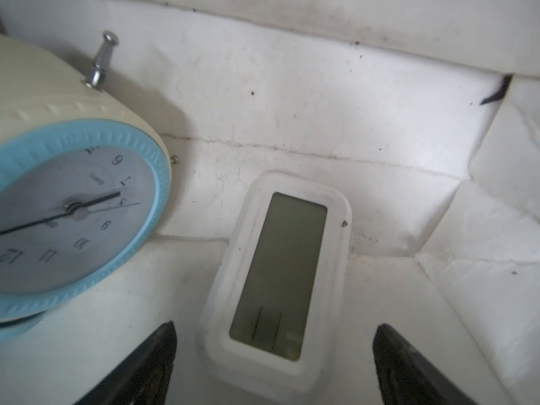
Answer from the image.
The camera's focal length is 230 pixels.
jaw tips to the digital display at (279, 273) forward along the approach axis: 0.5 inches
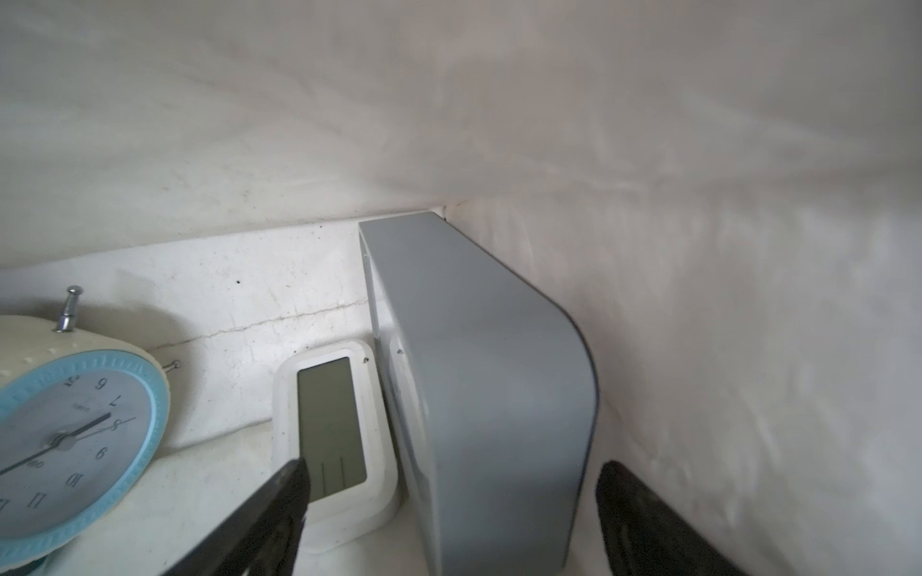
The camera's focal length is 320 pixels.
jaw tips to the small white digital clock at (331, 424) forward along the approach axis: 2.4 inches
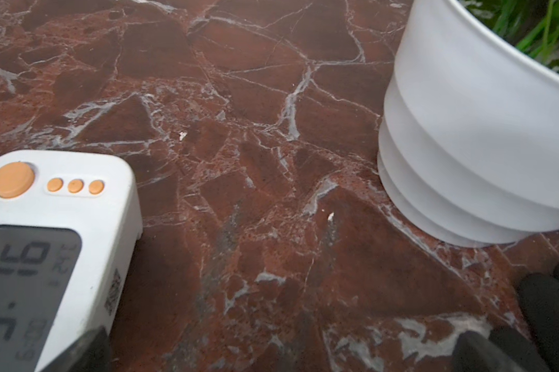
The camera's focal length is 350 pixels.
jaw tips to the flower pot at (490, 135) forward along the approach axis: 2.1 inches
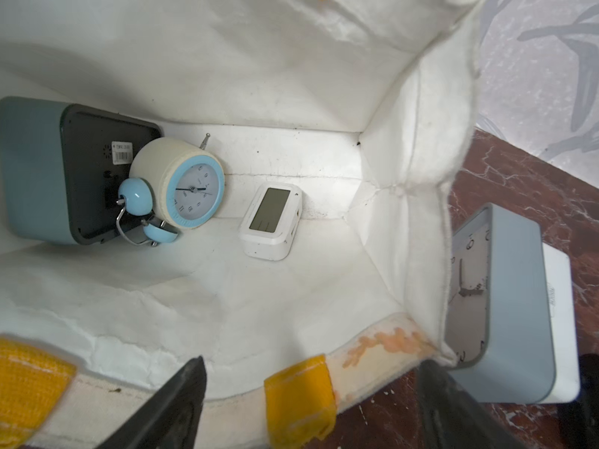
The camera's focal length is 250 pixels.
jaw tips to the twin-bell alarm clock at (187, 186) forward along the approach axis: 7.0 inches
